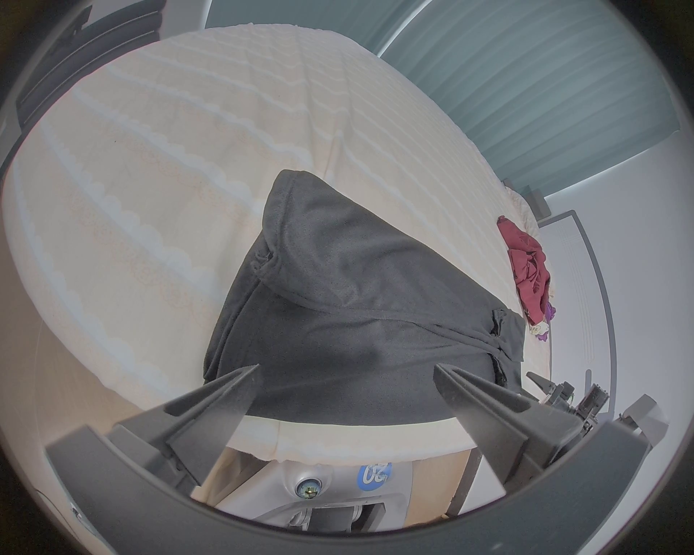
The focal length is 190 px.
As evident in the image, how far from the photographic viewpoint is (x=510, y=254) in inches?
19.91

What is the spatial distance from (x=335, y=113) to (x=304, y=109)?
5.9 centimetres

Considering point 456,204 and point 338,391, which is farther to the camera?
point 456,204

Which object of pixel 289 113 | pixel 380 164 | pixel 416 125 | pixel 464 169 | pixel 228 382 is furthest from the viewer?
pixel 464 169

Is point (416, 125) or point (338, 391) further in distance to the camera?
point (416, 125)

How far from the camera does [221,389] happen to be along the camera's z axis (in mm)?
63

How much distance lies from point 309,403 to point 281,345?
0.05 m

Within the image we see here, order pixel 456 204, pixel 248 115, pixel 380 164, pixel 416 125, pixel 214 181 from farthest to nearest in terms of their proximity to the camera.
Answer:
1. pixel 416 125
2. pixel 456 204
3. pixel 380 164
4. pixel 248 115
5. pixel 214 181

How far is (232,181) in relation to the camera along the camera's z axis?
0.14 metres

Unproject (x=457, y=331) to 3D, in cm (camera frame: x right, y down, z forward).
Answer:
(14.6, 7.0, 21.9)

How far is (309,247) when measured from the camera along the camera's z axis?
14.5 centimetres

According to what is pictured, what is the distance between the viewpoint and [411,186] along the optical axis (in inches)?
10.82

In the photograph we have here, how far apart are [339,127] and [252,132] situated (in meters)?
0.12

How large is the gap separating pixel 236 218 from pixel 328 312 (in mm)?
104

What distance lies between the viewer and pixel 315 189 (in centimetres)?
15.6

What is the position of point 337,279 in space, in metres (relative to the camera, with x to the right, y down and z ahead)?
(-0.007, 0.002, 0.152)

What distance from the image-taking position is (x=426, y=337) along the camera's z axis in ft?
0.63

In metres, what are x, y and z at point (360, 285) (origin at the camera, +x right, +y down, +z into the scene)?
(0.012, 0.007, 0.162)

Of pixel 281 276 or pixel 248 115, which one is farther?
pixel 248 115

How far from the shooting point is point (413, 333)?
0.608 ft

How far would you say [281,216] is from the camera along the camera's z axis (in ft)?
0.44

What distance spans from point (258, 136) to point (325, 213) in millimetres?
118

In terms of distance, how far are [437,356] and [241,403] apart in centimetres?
19.4
